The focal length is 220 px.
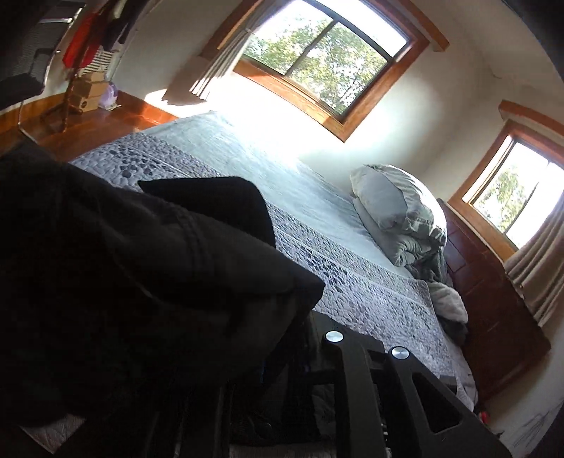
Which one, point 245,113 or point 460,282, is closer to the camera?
point 460,282

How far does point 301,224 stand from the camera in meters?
0.767

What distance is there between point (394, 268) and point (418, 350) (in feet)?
1.788

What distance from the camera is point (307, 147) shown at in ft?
6.504

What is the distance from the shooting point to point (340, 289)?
577 millimetres

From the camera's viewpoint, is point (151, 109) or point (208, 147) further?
point (151, 109)

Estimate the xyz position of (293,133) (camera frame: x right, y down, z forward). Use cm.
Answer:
(11.7, -102.3, 189.5)

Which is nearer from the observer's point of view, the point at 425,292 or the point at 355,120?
the point at 425,292

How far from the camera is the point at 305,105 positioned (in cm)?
174.7

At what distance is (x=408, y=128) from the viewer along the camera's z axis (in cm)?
182.1

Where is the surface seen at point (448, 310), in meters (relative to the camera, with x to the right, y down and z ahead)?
(0.922, 0.390, 0.885)

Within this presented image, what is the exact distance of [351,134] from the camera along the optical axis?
1.902 metres

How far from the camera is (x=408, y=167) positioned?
210.5 centimetres

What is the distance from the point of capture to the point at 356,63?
151.0 cm

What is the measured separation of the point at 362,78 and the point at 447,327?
7.306ft

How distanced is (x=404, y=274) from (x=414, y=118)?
1.817m

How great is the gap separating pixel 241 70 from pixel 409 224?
1869 mm

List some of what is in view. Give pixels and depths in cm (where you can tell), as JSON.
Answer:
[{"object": "dark wooden headboard", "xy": [494, 317]}, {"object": "lifted pants", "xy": [141, 282]}, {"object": "bundled blanket", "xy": [395, 208], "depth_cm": 111.1}]
